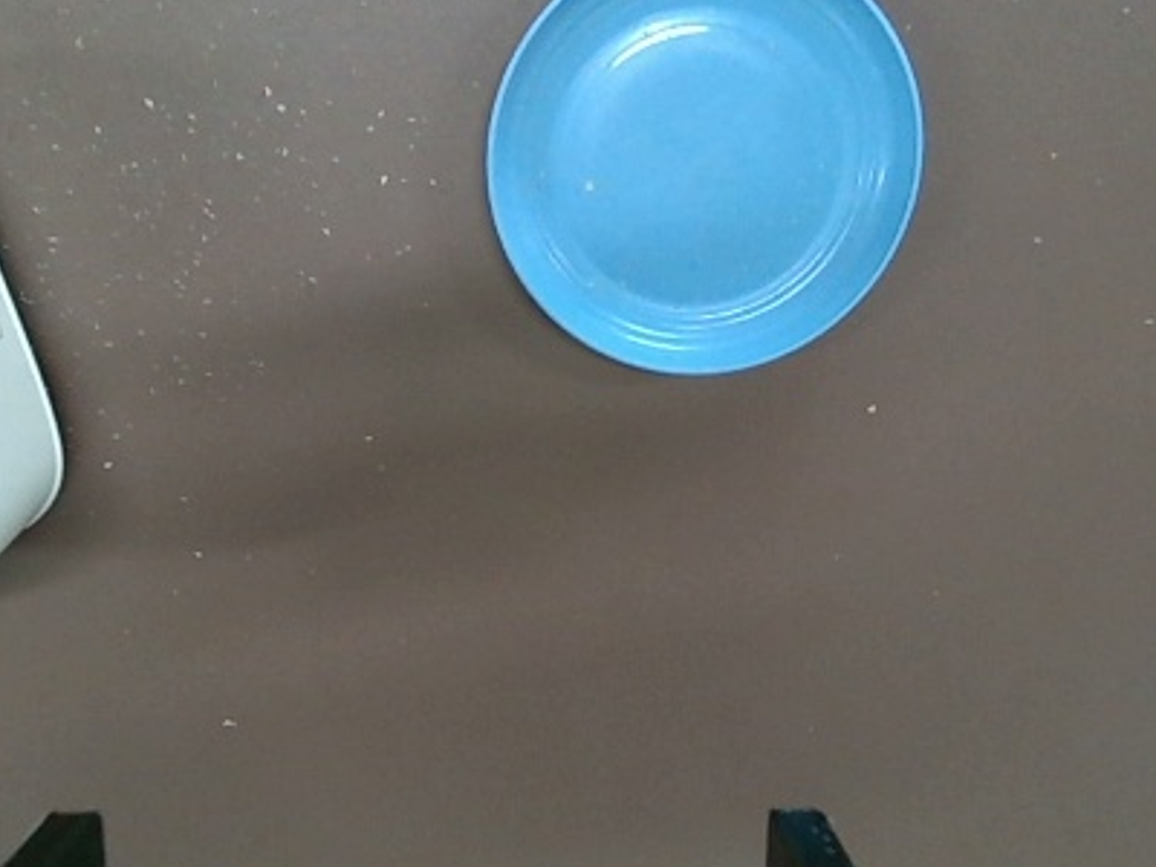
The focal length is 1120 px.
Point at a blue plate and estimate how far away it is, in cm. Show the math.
Position in the image: (706, 125)
Opposite edges: (489, 151), (920, 151)
Size in the image = 920 − 489 = 431 px
Actual size ≈ 19.6 cm
Distance = focal length × actual size ÷ size in the image = 1120 × 19.6 ÷ 431 = 50.9 cm
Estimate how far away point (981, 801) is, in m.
0.653
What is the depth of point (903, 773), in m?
0.644
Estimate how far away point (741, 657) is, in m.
0.614
